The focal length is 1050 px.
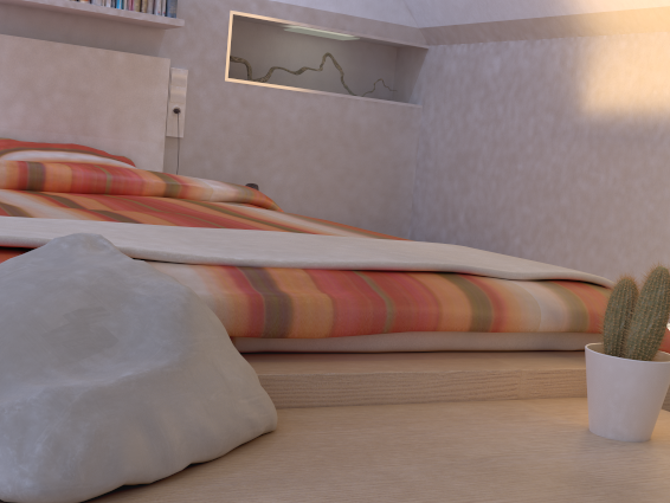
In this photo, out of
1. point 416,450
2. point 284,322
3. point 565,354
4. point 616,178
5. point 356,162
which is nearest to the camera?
point 416,450

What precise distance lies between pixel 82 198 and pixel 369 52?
2654 mm

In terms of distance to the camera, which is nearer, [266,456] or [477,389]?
[266,456]

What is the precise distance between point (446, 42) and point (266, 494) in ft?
13.3

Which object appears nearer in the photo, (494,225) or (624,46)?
(624,46)

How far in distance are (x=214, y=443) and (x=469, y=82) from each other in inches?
148

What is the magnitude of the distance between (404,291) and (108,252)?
1.73 feet

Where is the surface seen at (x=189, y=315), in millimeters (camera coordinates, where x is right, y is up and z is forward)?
(-188, -84, 1376)

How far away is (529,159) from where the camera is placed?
441 cm

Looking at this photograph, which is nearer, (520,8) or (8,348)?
(8,348)

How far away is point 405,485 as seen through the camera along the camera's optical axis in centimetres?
126

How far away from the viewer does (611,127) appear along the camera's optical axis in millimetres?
3981

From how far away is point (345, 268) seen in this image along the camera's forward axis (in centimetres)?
185

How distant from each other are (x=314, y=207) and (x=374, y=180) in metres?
0.34

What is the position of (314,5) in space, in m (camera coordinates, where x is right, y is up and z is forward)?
(-0.09, 1.10, 4.84)

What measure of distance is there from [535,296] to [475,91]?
296 centimetres

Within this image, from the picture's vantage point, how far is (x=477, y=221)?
472 cm

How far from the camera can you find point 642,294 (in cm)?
157

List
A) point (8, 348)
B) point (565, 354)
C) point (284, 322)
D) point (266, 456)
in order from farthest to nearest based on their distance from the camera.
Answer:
point (565, 354) → point (284, 322) → point (266, 456) → point (8, 348)

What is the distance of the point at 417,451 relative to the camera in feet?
4.64

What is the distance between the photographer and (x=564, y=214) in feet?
13.8

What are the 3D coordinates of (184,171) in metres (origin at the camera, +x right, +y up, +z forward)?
(-0.65, 0.35, 4.65)

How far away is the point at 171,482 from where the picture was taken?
1.20 m
